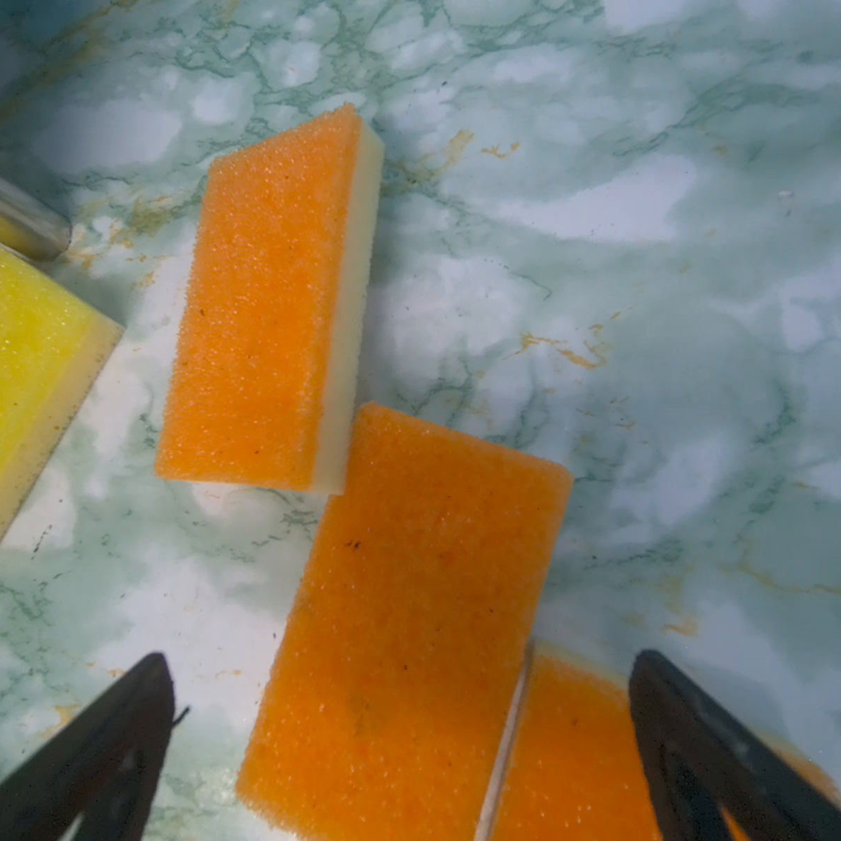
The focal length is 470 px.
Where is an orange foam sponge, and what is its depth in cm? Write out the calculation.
Location: (397, 664)
Edges: (293, 606), (517, 676)
Apparent span = sqrt((517 - 293)^2 + (676 - 606)^2) = 235 px
Physical span ≈ 6.6 cm
Distance = focal length * physical span / apparent span = 470 * 6.6 / 235 = 13.2 cm
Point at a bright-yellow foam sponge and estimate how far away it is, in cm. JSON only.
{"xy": [9, 357], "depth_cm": 18.6}
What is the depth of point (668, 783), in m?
0.079
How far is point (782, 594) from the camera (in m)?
0.132
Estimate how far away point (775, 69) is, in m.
0.160
